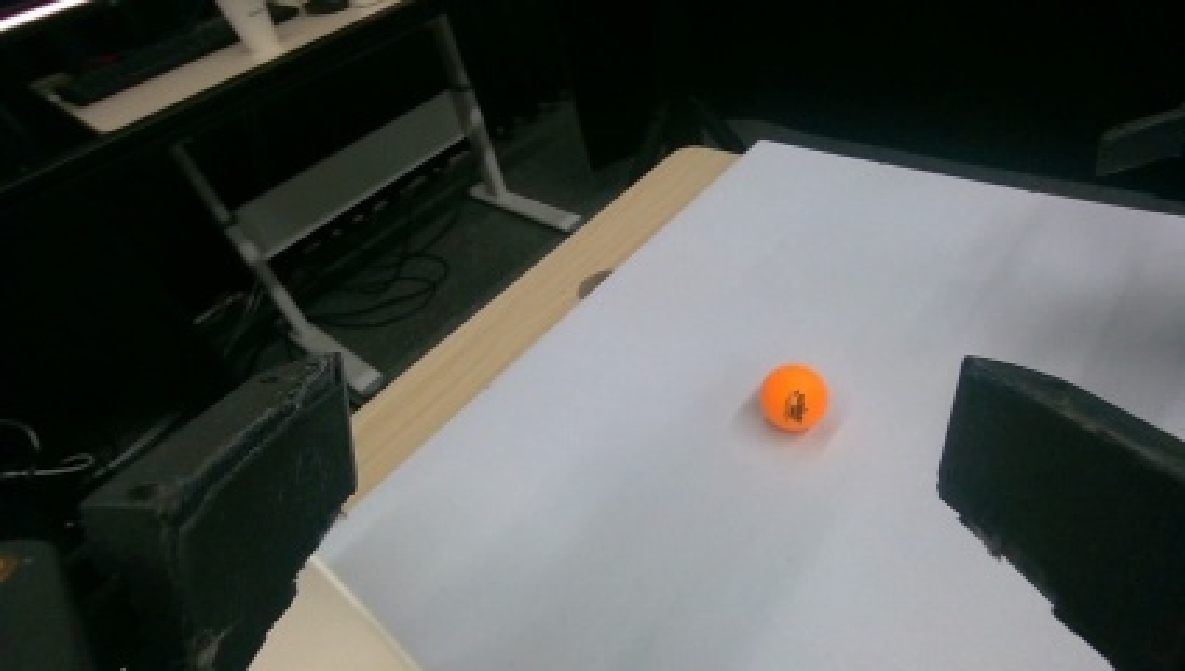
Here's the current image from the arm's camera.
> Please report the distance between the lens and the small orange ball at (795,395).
14.1 inches
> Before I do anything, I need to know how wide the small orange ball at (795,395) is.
1.5 inches
